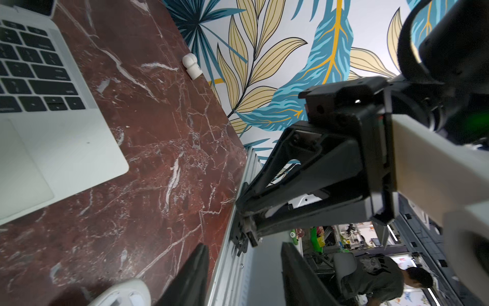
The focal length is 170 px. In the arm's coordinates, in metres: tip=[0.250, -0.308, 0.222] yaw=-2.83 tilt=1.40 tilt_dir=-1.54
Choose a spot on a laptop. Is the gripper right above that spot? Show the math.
Laptop: pixel (62, 154)
Where the gripper would land: (69, 286)
Error right in the image ≈ -0.078 m
Error up in the image ≈ 0.105 m
Image right, in the arm's axes = (cos(yaw), sin(yaw)) = (cos(-2.83), sin(-2.83)) = (-0.952, -0.307)
Image up, in the arm's axes = (-sin(yaw), cos(yaw)) = (0.307, -0.952)
Move = error right × image right + error up × image up = -0.078 × (-0.952, -0.307) + 0.105 × (0.307, -0.952) = (0.106, -0.076) m
Target = tip + move = (0.250, -0.308) + (0.106, -0.076) = (0.356, -0.384) m
Distance to move = √(0.106² + (-0.076)²) = 0.130 m
Lined up (within 0.02 m)? 0.130 ≥ 0.02, so no
